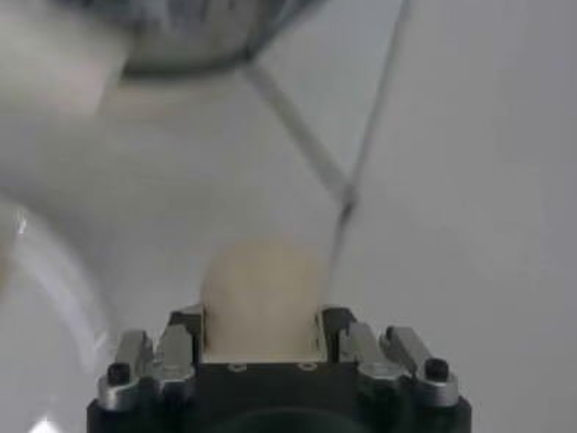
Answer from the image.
(1) What's the distance from my viewpoint to point (307, 115)? Roughly is fine.
Solution: Approximately 54 centimetres.
(2) Find the depth of point (104, 153). Roughly is fine.
Solution: The depth is 43 centimetres.
(3) Point (571, 326) vs point (126, 380), which is nearer the lens?
Solution: It looks like point (126, 380) is nearer.
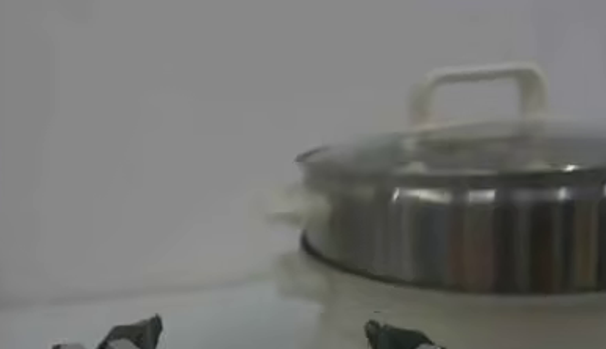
(4) What's the distance from my viewpoint to point (490, 187)? Roughly is fine.
Solution: Approximately 32 centimetres.
(5) Find the depth of point (258, 161). Roughly is fine.
Solution: The depth is 74 centimetres.
(6) Point (306, 343) vs point (245, 275), which is nearer the lens?
Solution: It looks like point (306, 343) is nearer.
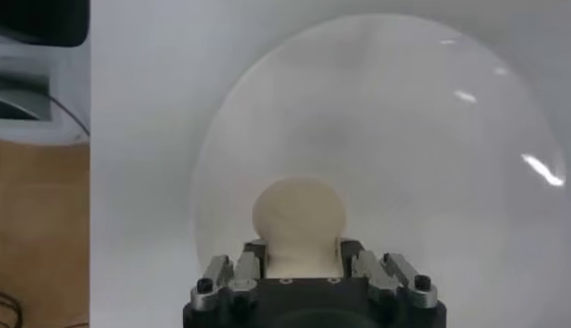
(7) What's the distance from my viewpoint to point (457, 271)? Roughly is fine.
Solution: Approximately 29 centimetres.
(8) Find the depth of point (15, 154). Roughly is fine.
Solution: The depth is 99 centimetres.
(9) Point (75, 24) vs point (556, 124), which is nearer the lens?
Solution: It looks like point (556, 124) is nearer.
